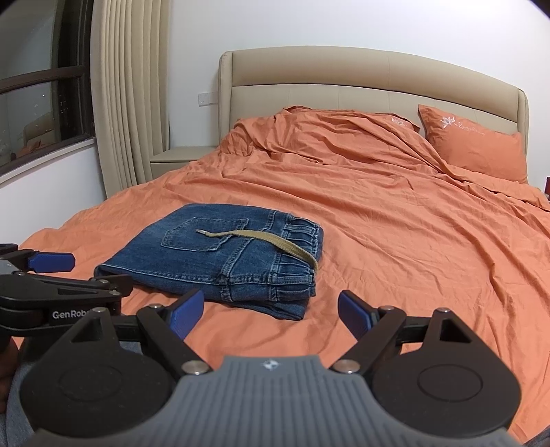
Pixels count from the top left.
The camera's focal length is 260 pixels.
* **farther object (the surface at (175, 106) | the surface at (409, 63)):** surface at (175, 106)
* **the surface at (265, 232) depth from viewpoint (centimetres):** 40.2
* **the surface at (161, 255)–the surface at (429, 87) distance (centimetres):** 146.3
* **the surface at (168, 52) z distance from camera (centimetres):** 139.0
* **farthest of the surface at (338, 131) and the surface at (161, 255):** surface at (338, 131)
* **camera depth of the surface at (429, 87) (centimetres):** 102.3
